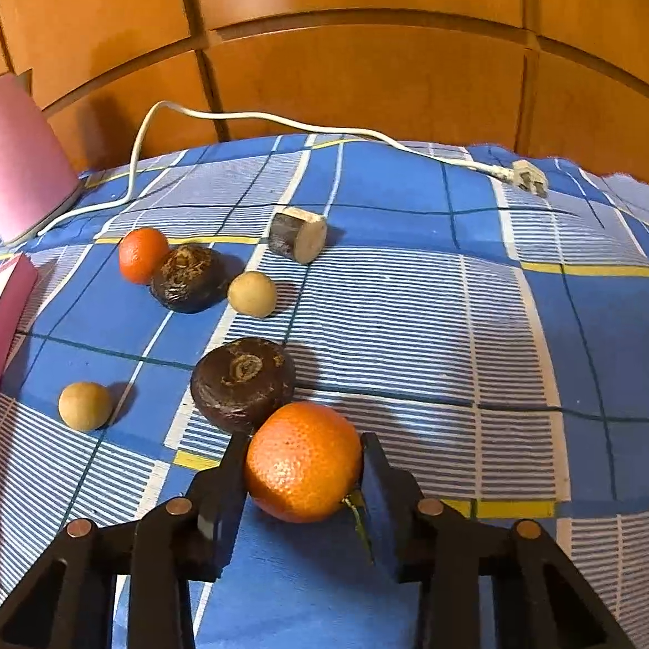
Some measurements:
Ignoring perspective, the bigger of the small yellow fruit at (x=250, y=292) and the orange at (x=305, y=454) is the orange.
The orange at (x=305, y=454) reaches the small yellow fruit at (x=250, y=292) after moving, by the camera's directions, 2.7 centimeters left, 5.9 centimeters up and 7.5 centimeters forward.
